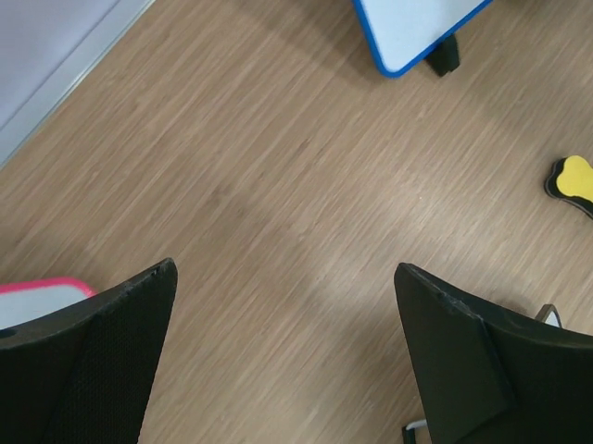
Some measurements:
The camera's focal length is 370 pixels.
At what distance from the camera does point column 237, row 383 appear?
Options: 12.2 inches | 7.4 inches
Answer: 12.2 inches
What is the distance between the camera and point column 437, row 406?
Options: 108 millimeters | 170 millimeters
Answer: 108 millimeters
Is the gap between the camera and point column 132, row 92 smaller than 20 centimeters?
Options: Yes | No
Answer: No
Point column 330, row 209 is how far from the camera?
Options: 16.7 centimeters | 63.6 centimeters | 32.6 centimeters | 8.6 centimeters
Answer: 32.6 centimeters
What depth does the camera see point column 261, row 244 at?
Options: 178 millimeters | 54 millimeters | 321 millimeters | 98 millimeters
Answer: 321 millimeters
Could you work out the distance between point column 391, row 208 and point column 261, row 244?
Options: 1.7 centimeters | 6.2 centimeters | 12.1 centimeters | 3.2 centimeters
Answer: 12.1 centimeters
